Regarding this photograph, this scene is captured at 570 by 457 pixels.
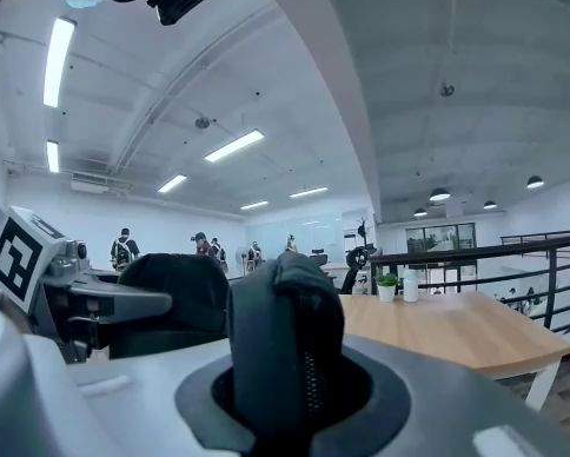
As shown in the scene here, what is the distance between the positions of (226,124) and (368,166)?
9.493 feet

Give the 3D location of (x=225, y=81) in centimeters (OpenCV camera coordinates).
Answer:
(-96.4, -233.4, 235.1)

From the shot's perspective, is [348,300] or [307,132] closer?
[348,300]

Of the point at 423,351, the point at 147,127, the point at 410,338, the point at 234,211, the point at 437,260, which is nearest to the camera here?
the point at 423,351

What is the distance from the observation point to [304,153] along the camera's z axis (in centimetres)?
468.2

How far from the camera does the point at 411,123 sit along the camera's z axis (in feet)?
10.33

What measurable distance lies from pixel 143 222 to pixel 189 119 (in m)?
3.73

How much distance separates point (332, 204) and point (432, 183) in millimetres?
3892

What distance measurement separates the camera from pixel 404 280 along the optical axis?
898mm

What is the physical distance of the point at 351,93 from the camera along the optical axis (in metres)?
1.10

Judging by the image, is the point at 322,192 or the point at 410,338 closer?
the point at 410,338

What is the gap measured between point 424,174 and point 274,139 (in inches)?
207.55

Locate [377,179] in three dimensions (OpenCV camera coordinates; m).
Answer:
(1.562, -0.851, 2.768)

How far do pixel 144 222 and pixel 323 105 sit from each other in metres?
5.92

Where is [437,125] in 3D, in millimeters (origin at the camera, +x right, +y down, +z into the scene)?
(3482, -2469, 3021)

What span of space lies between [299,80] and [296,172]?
337.7cm

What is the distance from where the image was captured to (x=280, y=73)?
2.31 m

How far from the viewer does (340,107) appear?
1247 mm

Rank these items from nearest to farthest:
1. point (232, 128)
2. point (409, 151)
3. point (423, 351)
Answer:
point (423, 351) → point (232, 128) → point (409, 151)

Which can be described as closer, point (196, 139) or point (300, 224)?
point (196, 139)

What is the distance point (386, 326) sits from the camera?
24.55 inches

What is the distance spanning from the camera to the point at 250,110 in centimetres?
304.8

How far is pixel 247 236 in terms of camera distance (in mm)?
7070
